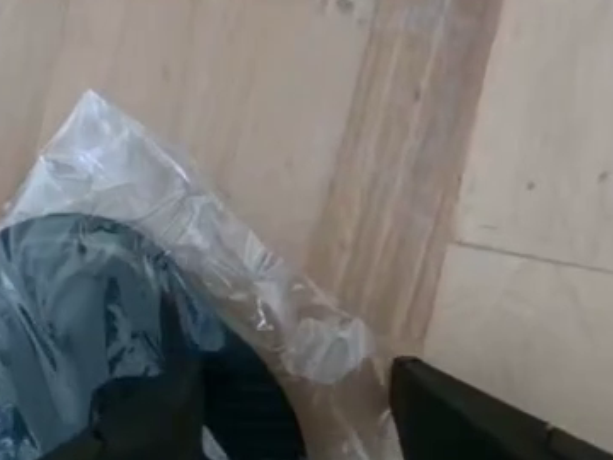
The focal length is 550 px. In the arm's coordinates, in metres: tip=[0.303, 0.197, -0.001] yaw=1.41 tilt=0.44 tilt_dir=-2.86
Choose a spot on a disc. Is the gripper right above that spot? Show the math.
Disc: pixel (63, 360)
Going straight down, the gripper lands at: (297, 379)
Error right in the image ≈ -0.049 m
Error up in the image ≈ 0.003 m
Image right, in the arm's axes = (cos(yaw), sin(yaw)) = (cos(1.41), sin(1.41)) = (0.160, 0.987)
Image up, in the arm's axes = (-sin(yaw), cos(yaw)) = (-0.987, 0.160)
Move = error right × image right + error up × image up = -0.049 × (0.160, 0.987) + 0.003 × (-0.987, 0.160) = (-0.011, -0.048) m
New position = tip + move = (0.303, 0.197) + (-0.011, -0.048) = (0.292, 0.149) m
Distance to move = √((-0.011)² + (-0.048)²) = 0.049 m
Lined up (within 0.02 m)? 0.049 ≥ 0.02, so no
